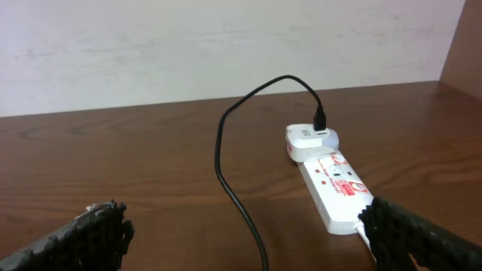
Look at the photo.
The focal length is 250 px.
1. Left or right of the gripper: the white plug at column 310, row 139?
Right.
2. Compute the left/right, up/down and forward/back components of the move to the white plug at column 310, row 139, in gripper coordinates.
3.9 inches to the right / 3.0 inches down / 9.2 inches forward.
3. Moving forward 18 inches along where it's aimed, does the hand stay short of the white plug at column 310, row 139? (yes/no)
No.
